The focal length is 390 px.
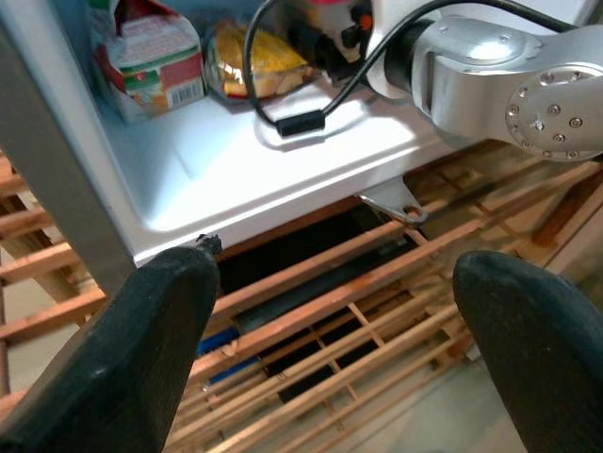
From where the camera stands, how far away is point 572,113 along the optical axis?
189mm

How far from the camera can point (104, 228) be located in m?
0.187

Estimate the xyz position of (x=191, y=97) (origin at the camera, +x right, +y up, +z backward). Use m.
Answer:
(-0.085, 0.097, -0.284)

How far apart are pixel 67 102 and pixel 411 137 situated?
8.22 inches

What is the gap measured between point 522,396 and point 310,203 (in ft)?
0.639

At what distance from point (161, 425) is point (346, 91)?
230 millimetres

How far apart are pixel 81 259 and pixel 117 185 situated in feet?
0.150

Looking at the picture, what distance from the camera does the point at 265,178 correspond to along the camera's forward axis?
0.243m

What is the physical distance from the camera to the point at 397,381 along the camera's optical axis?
2.655 ft

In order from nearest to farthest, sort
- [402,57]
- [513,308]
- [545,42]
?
[513,308] < [545,42] < [402,57]

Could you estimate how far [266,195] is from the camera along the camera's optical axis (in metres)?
0.236

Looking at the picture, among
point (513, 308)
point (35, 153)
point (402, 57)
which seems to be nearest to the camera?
point (513, 308)

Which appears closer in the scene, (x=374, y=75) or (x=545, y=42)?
(x=545, y=42)

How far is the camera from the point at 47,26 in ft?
0.428

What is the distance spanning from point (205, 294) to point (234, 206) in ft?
0.462

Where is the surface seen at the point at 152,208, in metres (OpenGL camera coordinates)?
(-0.088, 0.011, -0.220)

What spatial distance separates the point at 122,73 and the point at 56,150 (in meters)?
0.124

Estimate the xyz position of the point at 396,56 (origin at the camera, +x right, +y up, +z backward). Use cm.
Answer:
(6.0, 11.3, -25.1)

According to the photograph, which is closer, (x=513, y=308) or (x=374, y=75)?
(x=513, y=308)

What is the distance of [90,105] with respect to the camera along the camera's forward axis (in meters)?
0.154

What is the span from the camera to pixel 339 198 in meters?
0.277

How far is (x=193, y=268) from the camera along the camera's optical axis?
8.2 centimetres

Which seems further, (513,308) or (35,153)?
(35,153)
